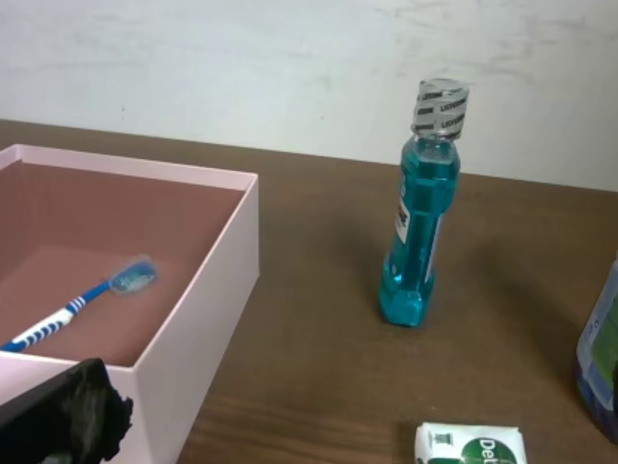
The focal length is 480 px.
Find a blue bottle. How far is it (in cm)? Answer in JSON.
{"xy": [428, 156], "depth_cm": 29.9}
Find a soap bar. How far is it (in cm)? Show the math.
Location: (458, 449)
Edge pixels: (415, 449), (523, 449)
Apparent span = 523 - 415 = 108 px
Real span: about 5.4 cm
Depth = focal length * real span / apparent span = 480 * 5.4 / 108 = 24.0 cm
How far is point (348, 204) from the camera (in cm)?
52.2
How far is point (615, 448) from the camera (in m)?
0.086
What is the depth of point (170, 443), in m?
0.239
